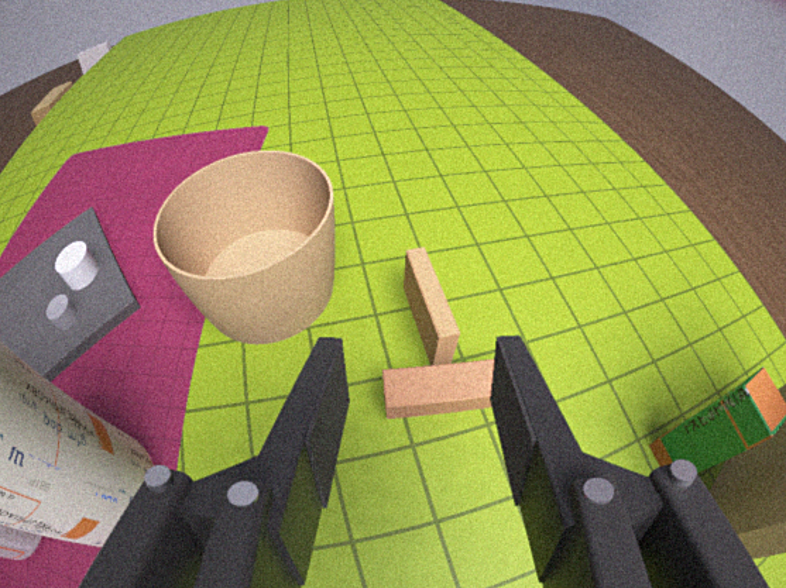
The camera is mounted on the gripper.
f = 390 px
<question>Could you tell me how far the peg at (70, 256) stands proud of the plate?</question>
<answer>approx. 2 centimetres</answer>
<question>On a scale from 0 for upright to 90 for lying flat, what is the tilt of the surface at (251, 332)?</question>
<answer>approx. 7°</answer>
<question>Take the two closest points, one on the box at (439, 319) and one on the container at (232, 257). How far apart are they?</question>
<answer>approx. 4 centimetres</answer>
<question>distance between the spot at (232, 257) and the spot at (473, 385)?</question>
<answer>approx. 17 centimetres</answer>
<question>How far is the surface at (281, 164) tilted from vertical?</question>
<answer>approx. 2°</answer>
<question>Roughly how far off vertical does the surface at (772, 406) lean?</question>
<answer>approx. 90°</answer>
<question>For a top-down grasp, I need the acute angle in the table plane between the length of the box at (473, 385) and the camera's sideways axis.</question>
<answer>approx. 5°</answer>
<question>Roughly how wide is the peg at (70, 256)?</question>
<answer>approx. 3 centimetres</answer>
